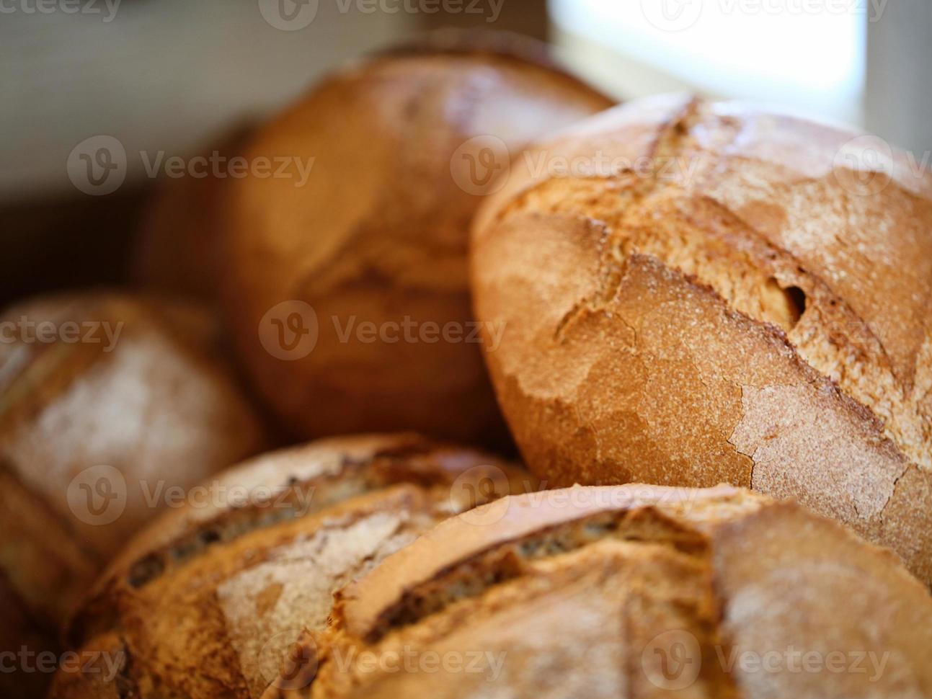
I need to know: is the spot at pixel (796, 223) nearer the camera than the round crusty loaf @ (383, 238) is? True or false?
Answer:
true
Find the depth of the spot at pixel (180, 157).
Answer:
Somewhere near 794 millimeters.
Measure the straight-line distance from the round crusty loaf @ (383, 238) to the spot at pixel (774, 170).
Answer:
About 216 millimeters apart.
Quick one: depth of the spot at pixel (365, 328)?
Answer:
Roughly 579 millimeters.
